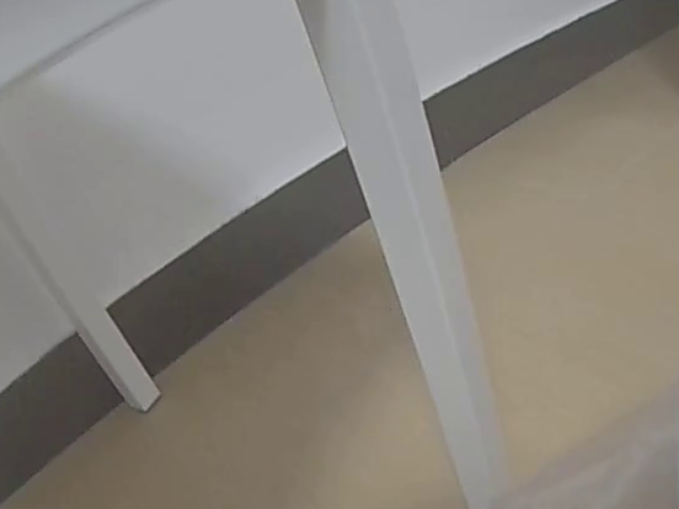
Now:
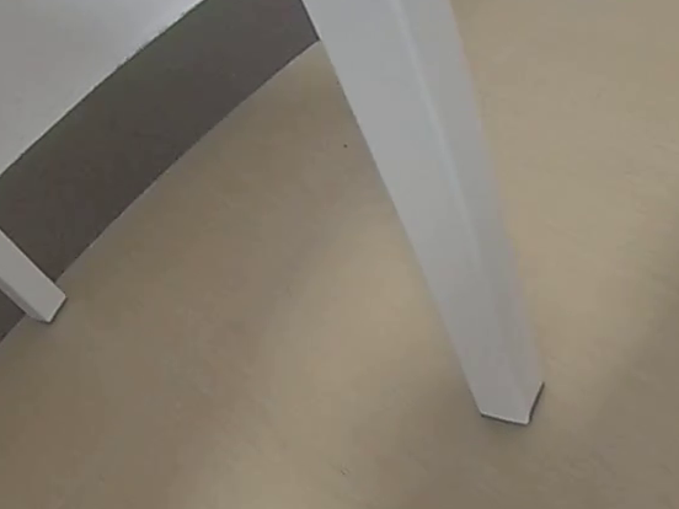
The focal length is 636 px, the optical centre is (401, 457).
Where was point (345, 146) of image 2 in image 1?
[390, 307]
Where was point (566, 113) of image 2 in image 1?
[557, 299]
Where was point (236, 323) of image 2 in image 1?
[299, 432]
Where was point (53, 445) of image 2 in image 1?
[144, 505]
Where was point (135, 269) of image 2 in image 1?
[219, 381]
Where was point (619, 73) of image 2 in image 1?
[600, 269]
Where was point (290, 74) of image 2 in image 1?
[348, 243]
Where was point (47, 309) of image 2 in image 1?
[144, 400]
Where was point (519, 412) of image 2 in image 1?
out of view
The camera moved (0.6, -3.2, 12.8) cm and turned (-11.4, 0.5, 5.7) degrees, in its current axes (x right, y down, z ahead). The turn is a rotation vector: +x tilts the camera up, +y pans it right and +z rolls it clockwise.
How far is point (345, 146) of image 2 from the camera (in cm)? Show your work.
In image 1: (390, 307)
Lens distortion: too large to triangulate
Depth by eye ~ 43.1 cm
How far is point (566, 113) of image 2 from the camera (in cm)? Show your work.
In image 1: (557, 299)
Lens distortion: too large to triangulate
Depth by eye ~ 38.0 cm
